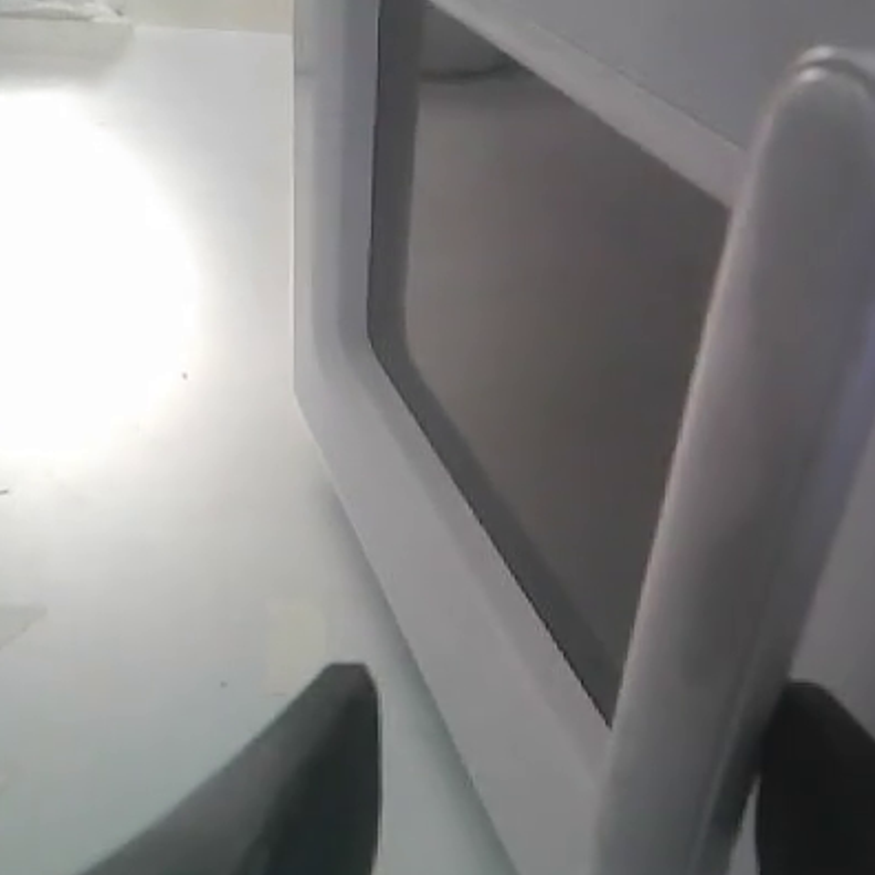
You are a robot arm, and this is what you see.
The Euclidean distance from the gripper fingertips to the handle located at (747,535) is 1.4 inches.
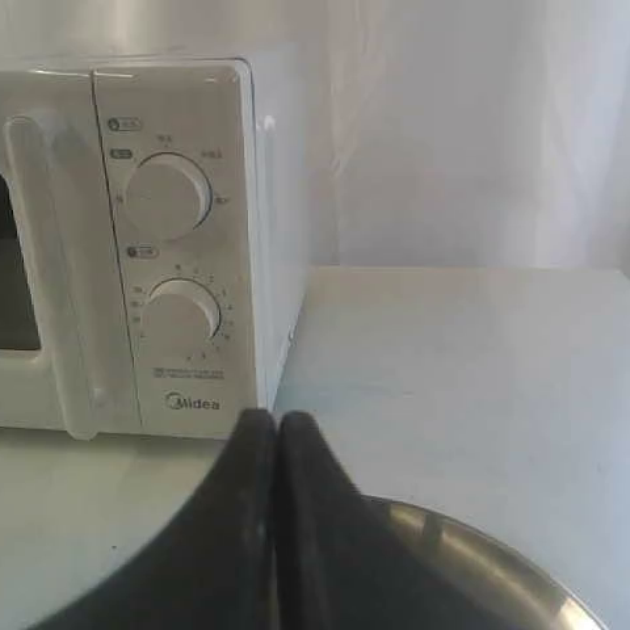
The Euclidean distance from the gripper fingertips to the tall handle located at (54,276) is 11.2 inches.
